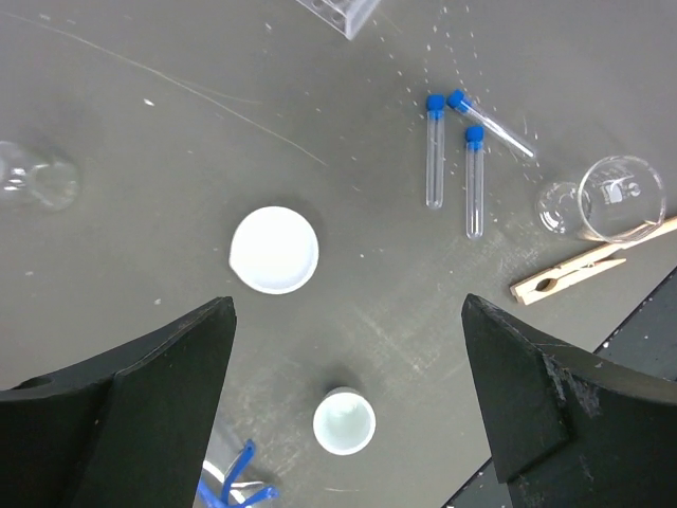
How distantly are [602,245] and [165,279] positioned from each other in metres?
0.36

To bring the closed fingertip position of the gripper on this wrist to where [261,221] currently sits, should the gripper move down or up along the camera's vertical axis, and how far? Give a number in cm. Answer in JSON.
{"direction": "up", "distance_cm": 4.4}

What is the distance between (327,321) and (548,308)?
0.592 ft

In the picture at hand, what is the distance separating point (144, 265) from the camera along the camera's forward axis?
13.12 inches

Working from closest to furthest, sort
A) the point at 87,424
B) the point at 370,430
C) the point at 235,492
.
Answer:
the point at 87,424, the point at 370,430, the point at 235,492

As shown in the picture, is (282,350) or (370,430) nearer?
(370,430)

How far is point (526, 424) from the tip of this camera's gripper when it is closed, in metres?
0.07

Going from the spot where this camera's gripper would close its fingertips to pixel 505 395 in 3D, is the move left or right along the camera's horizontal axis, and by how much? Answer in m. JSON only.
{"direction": "right", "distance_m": 0.042}

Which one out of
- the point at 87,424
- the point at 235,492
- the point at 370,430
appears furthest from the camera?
the point at 235,492

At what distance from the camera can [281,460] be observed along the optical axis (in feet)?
1.11

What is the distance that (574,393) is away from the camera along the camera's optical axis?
0.07 meters

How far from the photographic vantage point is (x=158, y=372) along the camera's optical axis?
92 mm

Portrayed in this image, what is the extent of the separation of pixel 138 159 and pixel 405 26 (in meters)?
0.24

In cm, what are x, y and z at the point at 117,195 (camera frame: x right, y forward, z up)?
(-18.3, 33.2, 4.8)

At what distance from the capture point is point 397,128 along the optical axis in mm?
332

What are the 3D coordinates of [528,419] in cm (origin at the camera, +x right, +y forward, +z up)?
(4.2, 9.4, -3.8)

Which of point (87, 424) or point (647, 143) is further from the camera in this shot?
point (647, 143)

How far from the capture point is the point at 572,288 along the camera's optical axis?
1.099 ft

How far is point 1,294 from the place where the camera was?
33.3 cm

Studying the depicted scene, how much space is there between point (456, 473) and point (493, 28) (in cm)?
36.4

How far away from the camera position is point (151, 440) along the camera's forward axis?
3.50 inches

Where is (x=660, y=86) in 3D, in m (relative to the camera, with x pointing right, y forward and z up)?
(0.257, 0.332, 0.137)

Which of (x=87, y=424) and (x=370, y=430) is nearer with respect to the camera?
(x=87, y=424)

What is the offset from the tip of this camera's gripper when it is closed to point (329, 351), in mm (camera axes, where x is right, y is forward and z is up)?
(-13, 186, -60)

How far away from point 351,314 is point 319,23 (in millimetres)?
235

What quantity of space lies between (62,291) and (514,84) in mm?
404

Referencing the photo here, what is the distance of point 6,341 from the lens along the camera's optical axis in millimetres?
334
